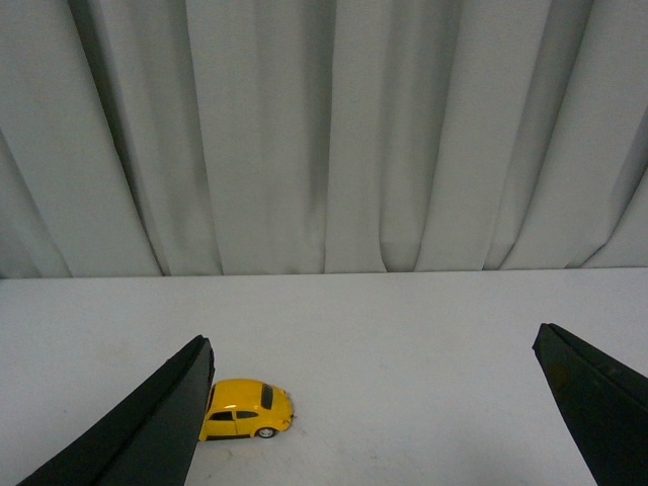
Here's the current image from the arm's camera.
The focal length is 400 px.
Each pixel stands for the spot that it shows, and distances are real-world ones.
Judging from the image, how far is the point at column 65, row 378 from the point at column 319, row 380? A rough figure will do.
approximately 27 cm

Judging from the image, how far is the point at column 150, row 59 from the point at column 187, row 302? A rough figure will do.
approximately 30 cm

Judging from the image, how far is the point at column 289, row 469 from the point at column 378, row 248? A rough figure will do.
approximately 30 cm

Give the depth of the point at column 187, row 302 relative to the camera. A rough figure will do.
approximately 54 cm

Estimate depth: the point at column 319, row 380. A rough figure will do.
approximately 43 cm

The point at column 601, row 355 or the point at column 289, row 469, which one's closer?
the point at column 601, row 355

Which is nearer to the camera, would you say: the point at column 378, row 248 or the point at column 150, row 59?
the point at column 150, row 59

How far off is the point at column 65, row 378 from whoever took this picture? A rough figure will do.
approximately 43 cm

